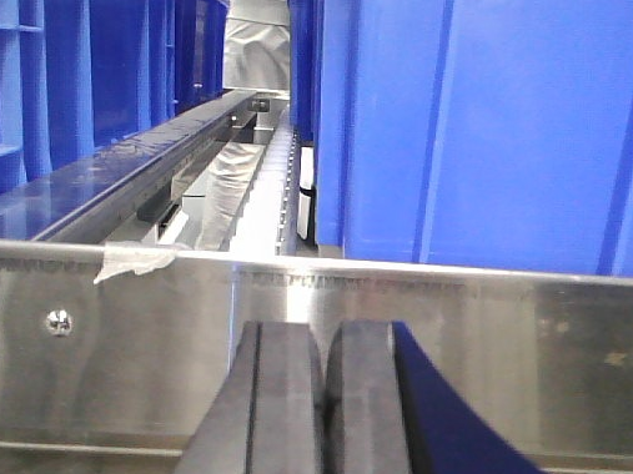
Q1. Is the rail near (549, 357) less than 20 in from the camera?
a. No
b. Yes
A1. b

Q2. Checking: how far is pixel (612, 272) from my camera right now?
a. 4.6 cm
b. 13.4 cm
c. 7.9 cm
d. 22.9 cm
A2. d

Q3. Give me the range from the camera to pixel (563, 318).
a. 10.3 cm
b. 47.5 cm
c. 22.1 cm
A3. c

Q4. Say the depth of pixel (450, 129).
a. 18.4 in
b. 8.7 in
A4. b

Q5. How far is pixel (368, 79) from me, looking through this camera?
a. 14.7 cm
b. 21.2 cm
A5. b

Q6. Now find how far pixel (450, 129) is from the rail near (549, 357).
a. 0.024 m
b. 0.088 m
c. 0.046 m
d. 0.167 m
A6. b

